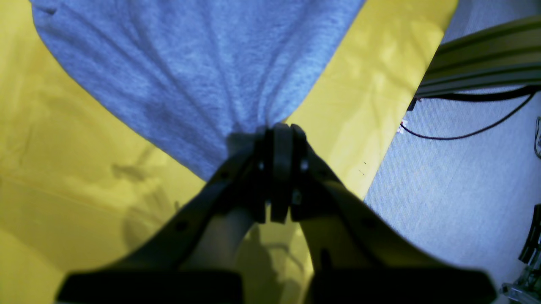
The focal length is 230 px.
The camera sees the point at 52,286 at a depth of 9.4 in.
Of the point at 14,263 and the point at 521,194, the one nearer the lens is the point at 14,263.
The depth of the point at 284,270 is 11.0 in.
